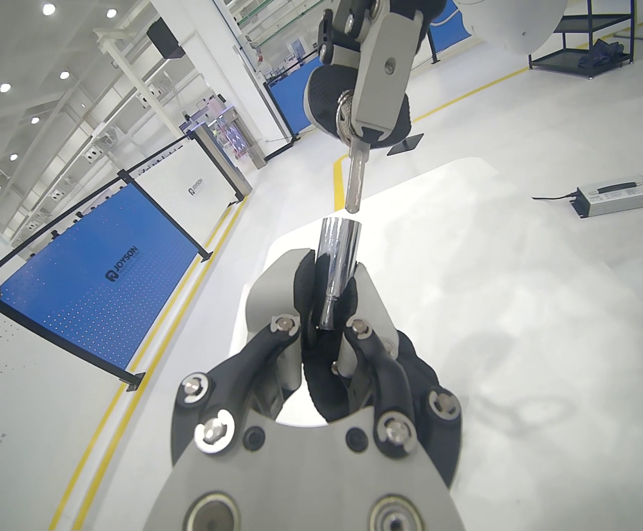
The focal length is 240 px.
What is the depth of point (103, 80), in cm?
414.5
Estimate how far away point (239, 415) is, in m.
0.064
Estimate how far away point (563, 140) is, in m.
1.290
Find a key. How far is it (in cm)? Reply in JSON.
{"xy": [356, 181], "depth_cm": 12.5}
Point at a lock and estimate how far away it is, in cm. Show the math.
Position in the image: (337, 266)
Edge pixels: (325, 329), (342, 218)
Span in the image = √((342 - 325)² + (329 - 218)²) = 112 px
Physical span ≈ 5.1 cm
Distance from the camera = focal length · physical span / span in the image = 240 · 5.1 / 112 = 10.9 cm
